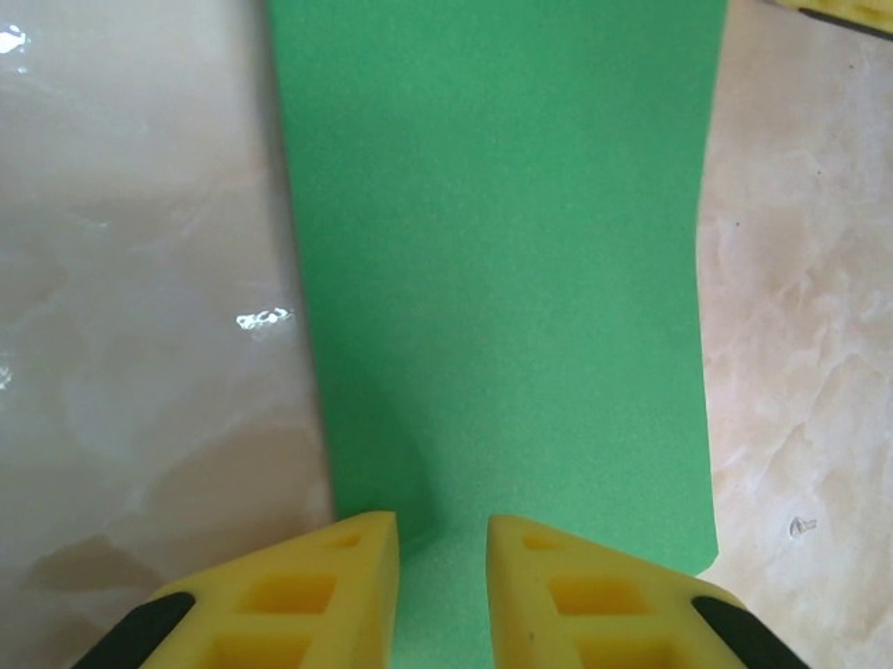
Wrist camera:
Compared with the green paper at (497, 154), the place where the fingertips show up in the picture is lower.
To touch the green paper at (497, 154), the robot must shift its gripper 10 millimetres right, 59 millimetres up and 35 millimetres forward.
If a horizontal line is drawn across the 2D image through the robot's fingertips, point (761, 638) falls below it.
